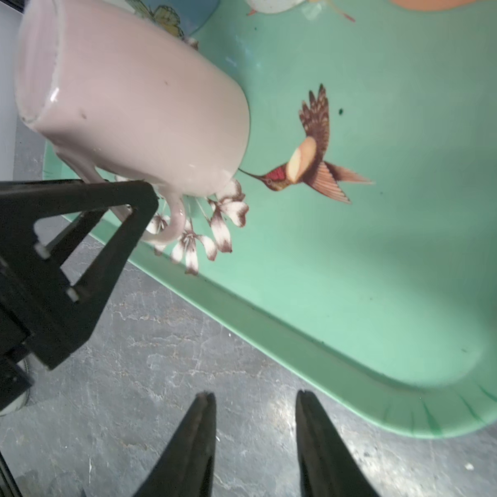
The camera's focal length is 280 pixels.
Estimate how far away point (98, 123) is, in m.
0.13
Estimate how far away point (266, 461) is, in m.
0.18
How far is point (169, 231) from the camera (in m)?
0.21
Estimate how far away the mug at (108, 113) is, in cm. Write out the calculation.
Physical size: about 8.3 cm
Edge pixels: (64, 162), (177, 39)
Size in the image = sqrt((177 - 64)^2 + (162 - 39)^2) = 167 px
Distance = focal length * physical size / size in the image = 280 * 8.3 / 167 = 13.9 cm
